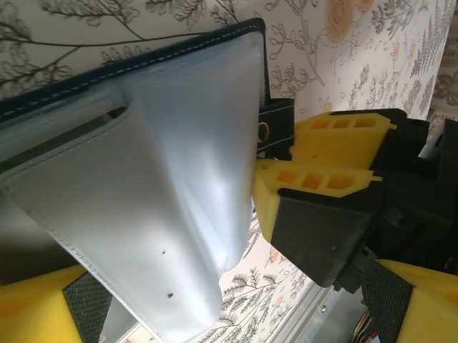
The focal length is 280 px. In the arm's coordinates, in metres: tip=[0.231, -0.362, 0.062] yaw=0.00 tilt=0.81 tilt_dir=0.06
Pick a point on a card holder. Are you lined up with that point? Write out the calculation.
Card holder: pixel (129, 162)
Going straight down, the gripper lands at: (182, 237)
Offset right in the picture ≈ -0.016 m
Offset up in the picture ≈ 0.037 m
Picture right, in the arm's axes = (cos(yaw), sin(yaw)) = (cos(0.00), sin(0.00)) = (1.000, 0.000)
Picture up, in the arm's axes = (-sin(yaw), cos(yaw)) = (0.000, 1.000)
Move = offset right · picture right + offset up · picture up = -0.016 · (1.000, 0.000) + 0.037 · (0.000, 1.000) = (-0.016, 0.037) m
Target = tip + move = (0.231, -0.362) + (-0.016, 0.037) = (0.215, -0.325) m
Distance to move = √((-0.016)² + 0.037²) = 0.040 m
Lined up (within 0.02 m)? 0.040 ≥ 0.02, so no
